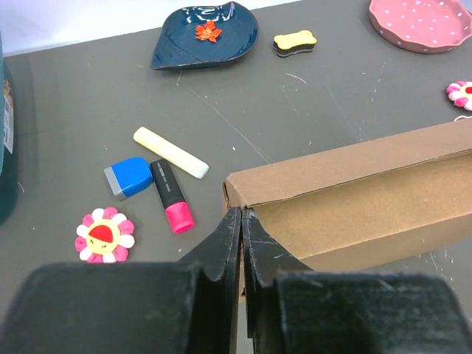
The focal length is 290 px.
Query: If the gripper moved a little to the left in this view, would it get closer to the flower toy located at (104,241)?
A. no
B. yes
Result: B
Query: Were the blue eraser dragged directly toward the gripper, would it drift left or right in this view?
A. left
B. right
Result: B
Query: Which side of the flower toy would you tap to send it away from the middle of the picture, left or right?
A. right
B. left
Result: A
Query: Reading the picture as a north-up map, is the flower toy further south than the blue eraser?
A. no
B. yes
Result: B
